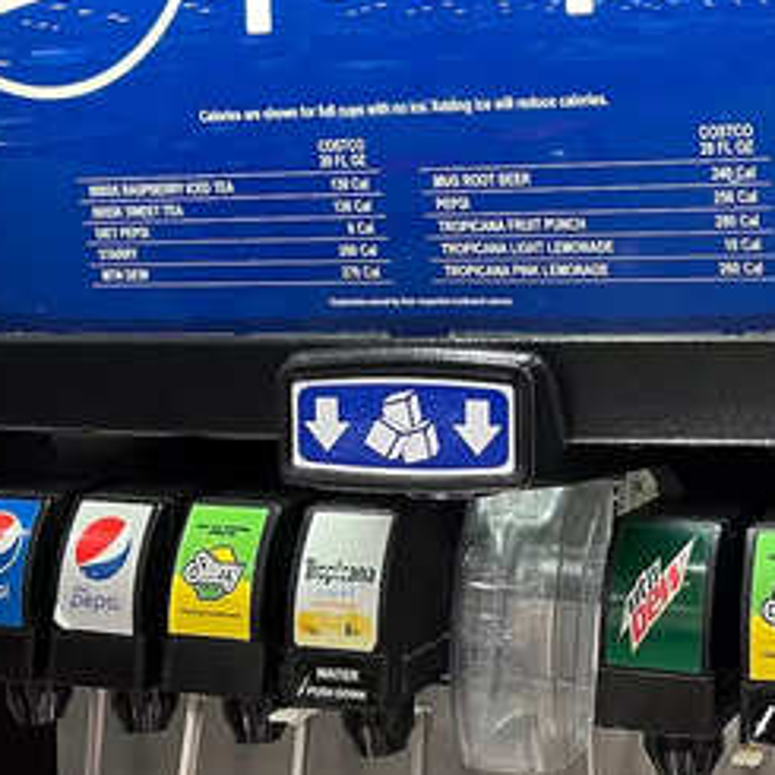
How far is the blue button label located at (406, 428) away from the point at (185, 650)? Approx. 0.22 m.
How far away does the blue button label located at (406, 428) sit from the point where this was shot? Approx. 1.23 m.
What's the distance to the point at (159, 131) from the camera position? Approx. 1.26 m.
Could you estimate how far the point at (185, 650) is from the camera? Approx. 1.32 m.
Checking: how far is the point at (159, 131) from the point at (653, 390)? Approx. 0.33 m.
